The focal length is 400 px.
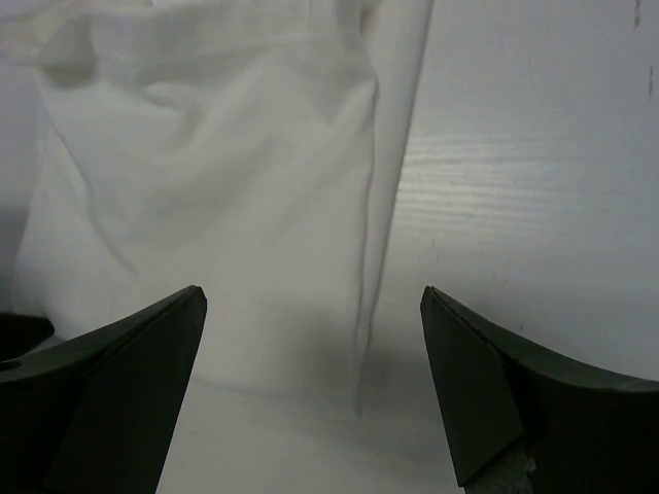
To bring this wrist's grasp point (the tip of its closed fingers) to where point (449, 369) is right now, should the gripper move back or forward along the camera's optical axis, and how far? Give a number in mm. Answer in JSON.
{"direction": "back", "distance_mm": 31}

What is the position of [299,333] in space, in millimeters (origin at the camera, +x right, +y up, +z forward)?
(-18, -47, 235)

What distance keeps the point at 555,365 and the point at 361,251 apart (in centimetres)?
14.9

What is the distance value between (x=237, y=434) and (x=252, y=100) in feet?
0.671

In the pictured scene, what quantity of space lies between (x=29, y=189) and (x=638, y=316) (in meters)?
0.390

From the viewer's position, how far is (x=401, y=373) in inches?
8.62

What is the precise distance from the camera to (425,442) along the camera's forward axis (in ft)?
0.707

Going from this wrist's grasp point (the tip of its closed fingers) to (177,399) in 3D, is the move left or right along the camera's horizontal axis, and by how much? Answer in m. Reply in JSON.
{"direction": "left", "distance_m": 0.041}

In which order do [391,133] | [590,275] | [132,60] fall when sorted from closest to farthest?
[590,275], [391,133], [132,60]

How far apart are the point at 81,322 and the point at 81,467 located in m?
0.241

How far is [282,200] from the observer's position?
0.236 meters

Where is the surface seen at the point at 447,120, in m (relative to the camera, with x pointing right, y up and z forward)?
(0.061, 0.069, 0.208)

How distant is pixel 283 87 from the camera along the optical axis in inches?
9.20

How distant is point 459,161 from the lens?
0.207m

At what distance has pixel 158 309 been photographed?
0.382 ft

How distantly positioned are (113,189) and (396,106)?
19.4 cm

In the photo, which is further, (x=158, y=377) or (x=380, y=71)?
(x=380, y=71)

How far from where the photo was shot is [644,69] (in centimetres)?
18.2

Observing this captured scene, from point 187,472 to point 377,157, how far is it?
23.2cm

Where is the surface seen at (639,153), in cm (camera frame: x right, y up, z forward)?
(14.3, 4.6, 18.4)

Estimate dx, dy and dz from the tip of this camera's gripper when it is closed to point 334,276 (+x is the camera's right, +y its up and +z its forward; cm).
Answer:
(0.9, 0.4, 7.9)

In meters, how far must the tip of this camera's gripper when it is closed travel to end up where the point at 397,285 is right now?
0.081

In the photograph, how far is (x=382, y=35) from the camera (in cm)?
21.6

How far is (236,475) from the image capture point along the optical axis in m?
0.250

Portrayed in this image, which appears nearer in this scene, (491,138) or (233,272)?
(491,138)

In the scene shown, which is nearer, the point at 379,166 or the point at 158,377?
the point at 158,377

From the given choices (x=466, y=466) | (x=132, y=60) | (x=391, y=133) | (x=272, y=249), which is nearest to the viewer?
(x=466, y=466)
